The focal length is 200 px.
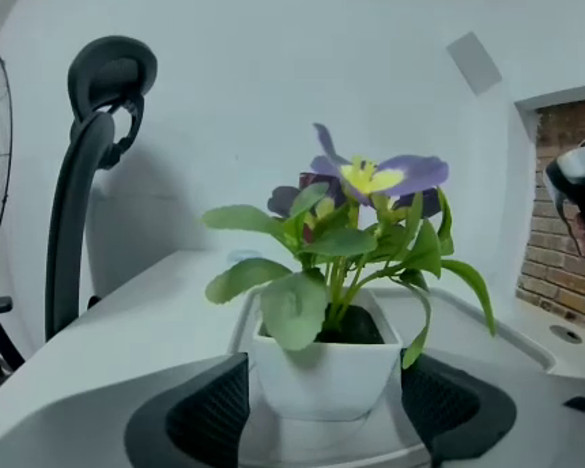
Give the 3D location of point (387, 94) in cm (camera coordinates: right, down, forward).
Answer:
(27.2, -43.7, 52.8)

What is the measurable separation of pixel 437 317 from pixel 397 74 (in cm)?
71.8

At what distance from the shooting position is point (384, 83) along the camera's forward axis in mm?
524

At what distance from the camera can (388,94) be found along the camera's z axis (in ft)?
1.74

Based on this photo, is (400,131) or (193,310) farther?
(400,131)

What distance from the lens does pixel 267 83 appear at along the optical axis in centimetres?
50.1

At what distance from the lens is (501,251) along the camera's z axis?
1.570ft

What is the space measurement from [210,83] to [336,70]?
349 mm

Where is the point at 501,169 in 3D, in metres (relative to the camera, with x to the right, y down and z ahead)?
(0.687, -0.243, 0.471)

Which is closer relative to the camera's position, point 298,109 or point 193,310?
point 193,310

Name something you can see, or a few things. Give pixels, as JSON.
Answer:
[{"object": "small white pot", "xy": [327, 368]}]

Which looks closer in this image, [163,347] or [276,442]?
[276,442]

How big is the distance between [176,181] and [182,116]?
0.17m

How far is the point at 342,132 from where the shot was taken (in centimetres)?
53.5

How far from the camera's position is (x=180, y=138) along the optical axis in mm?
499

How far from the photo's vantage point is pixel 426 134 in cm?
55.0

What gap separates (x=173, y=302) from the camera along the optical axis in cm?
25.8

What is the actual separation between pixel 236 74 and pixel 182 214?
399 mm
